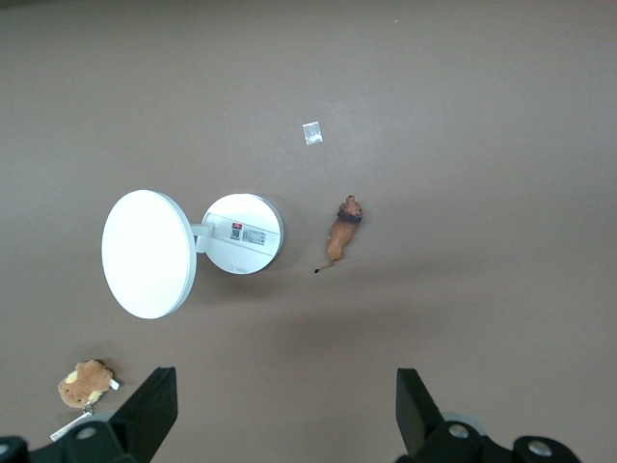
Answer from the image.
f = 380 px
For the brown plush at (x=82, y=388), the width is 8.2cm.
